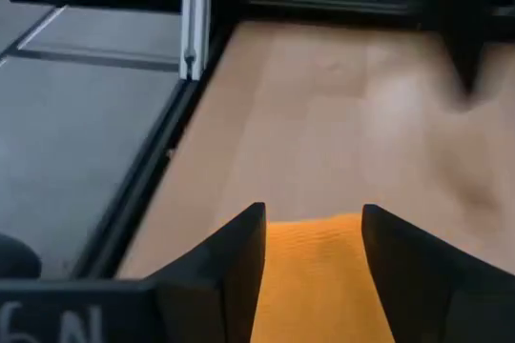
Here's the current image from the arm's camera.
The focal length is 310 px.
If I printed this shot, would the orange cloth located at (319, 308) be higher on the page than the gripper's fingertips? No.
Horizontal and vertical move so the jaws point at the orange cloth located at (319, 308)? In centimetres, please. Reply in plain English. Before approaching the orange cloth, the arm must first move 0.6 cm to the right and 6.1 cm down.
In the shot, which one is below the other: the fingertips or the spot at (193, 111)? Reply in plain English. In the shot, the fingertips are below the spot at (193, 111).
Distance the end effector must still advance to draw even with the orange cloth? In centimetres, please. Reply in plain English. For the fingertips to be even with the orange cloth, the arm must advance 2.4 cm.
